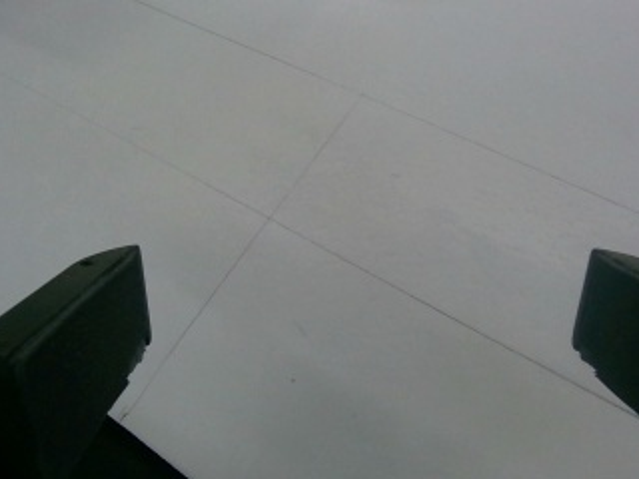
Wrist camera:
Q: I need to know if the spot at pixel (x=142, y=32) is closer than 500mm to the camera. Yes or no?
A: Yes
Q: Find the depth of the spot at pixel (x=586, y=420). Use millimeters.
A: 171
Q: Which of these two is further from the camera: the spot at pixel (x=130, y=242), the spot at pixel (x=622, y=284)?
A: spot at pixel (x=130, y=242)
